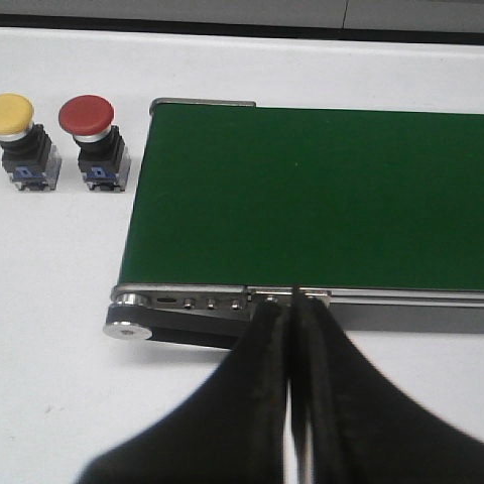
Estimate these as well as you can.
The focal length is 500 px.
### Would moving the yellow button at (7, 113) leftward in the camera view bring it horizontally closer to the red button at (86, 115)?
no

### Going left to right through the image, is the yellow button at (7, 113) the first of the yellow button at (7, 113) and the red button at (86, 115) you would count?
yes

